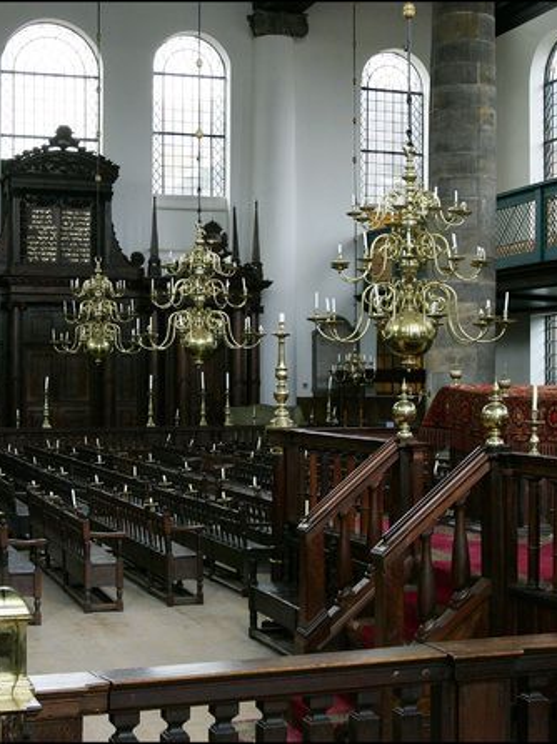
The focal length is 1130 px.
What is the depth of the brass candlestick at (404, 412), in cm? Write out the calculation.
Opposite edges: (404, 378), (404, 439)
Physical span ≈ 38.9 cm
Apparent span = 439 - 378 = 61 px
Distance from the camera = focal length · physical span / apparent span = 1130 · 38.9 / 61 = 720.6 cm
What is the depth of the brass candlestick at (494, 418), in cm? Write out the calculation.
Opposite edges: (494, 382), (494, 447)
Physical span ≈ 36.4 cm
Apparent span = 447 - 382 = 65 px
Distance from the camera = focal length · physical span / apparent span = 1130 · 36.4 / 65 = 632.8 cm
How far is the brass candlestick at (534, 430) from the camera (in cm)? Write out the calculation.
Opposite edges: (534, 410), (533, 455)
Physical span ≈ 28.0 cm
Apparent span = √((534 - 533)² + (455 - 410)²) = 45 px
Distance from the camera = focal length · physical span / apparent span = 1130 · 28.0 / 45 = 703.1 cm
